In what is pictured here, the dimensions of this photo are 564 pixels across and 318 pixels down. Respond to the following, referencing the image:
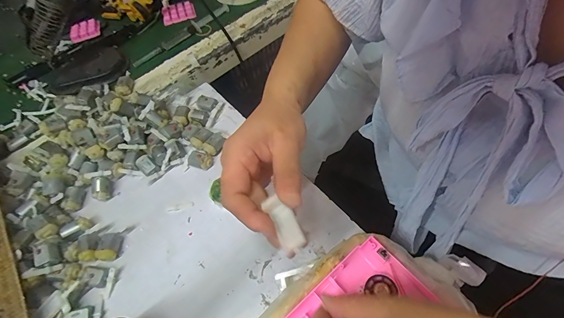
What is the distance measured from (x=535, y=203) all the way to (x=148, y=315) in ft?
1.149

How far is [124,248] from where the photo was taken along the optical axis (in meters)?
0.349

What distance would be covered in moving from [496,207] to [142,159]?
38.5cm

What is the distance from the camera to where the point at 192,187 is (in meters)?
0.375

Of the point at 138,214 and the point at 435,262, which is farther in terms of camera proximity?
the point at 138,214

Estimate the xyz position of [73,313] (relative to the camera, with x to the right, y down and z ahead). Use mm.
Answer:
(-200, 148, 302)

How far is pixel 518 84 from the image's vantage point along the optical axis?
16.9 cm

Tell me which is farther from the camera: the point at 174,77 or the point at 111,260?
the point at 174,77

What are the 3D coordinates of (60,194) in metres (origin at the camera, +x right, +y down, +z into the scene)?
(-0.253, 0.040, 0.359)

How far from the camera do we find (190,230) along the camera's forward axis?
1.146ft

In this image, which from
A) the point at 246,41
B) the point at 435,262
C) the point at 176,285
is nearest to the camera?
the point at 435,262

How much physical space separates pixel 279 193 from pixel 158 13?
51.1 cm

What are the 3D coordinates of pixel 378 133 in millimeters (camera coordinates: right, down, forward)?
(135, -36, 410)

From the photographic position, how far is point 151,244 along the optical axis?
34.6 centimetres

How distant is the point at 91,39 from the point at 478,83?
0.613 metres

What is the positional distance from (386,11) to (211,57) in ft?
1.026

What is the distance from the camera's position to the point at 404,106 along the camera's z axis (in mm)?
265

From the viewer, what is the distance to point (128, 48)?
0.518 m

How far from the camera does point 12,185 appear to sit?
36.7cm

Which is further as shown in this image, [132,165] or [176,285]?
[132,165]

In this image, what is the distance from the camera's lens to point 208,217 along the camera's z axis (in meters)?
0.354

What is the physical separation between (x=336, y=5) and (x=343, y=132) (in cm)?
49.1

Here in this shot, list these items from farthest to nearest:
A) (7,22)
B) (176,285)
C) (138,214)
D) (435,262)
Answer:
(7,22), (138,214), (176,285), (435,262)
